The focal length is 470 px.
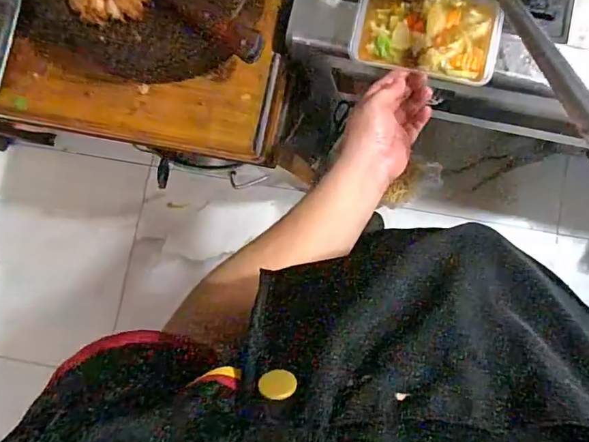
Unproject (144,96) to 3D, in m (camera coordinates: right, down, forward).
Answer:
(-0.190, -0.167, 0.668)

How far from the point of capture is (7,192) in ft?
4.969

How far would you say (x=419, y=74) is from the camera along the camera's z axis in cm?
52.3

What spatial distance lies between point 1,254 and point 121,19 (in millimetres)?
1167

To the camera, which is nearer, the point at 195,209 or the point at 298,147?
the point at 298,147

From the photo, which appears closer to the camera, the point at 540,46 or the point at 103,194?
the point at 540,46

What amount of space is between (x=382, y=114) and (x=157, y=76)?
0.331 metres

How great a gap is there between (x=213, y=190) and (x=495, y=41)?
0.995 m

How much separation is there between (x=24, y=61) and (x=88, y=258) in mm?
886

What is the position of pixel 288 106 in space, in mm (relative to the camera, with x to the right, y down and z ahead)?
(-3, -156, 638)

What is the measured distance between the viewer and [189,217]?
1404 mm

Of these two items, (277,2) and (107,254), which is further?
(107,254)

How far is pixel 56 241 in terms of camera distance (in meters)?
1.512

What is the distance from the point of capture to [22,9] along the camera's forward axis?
65.4cm

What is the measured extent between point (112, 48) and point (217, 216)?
799 millimetres

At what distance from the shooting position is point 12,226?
1.533 m

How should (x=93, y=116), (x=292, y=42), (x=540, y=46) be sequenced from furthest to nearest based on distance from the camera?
(x=93, y=116) > (x=292, y=42) > (x=540, y=46)

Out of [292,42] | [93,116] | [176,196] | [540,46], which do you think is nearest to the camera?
[540,46]

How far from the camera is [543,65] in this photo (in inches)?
13.93

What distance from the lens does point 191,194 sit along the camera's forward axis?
138.3 cm

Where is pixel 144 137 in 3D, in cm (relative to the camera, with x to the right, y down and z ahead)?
(-19.6, -11.7, 69.4)

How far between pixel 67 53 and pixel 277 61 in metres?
0.270

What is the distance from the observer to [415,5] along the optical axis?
538 millimetres
